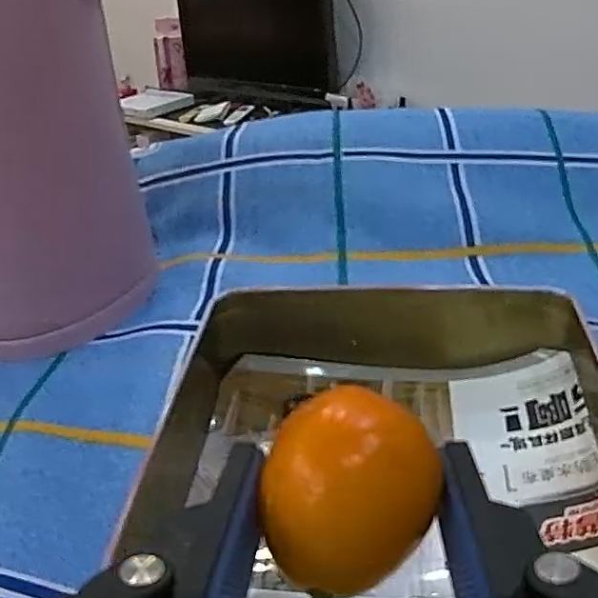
Horizontal move in the image needed to bring the tall pink plastic kettle to the round orange fruit at pixel 348,488: right.
The photo shows the open rectangular pink metal tin at pixel 587,353, relative to the round orange fruit at pixel 348,488, on the right.
Compared with the open rectangular pink metal tin at pixel 587,353, the round orange fruit at pixel 348,488 is, in distance from the camera, closer.
The answer for where the tall pink plastic kettle is vertically in the image relative to the open rectangular pink metal tin at pixel 587,353 is up.
the depth move for the round orange fruit at pixel 348,488 to reach the tall pink plastic kettle, relative to the camera, is farther
In this shot, the vertical image direction of the tall pink plastic kettle with respect to the round orange fruit at pixel 348,488 is up.
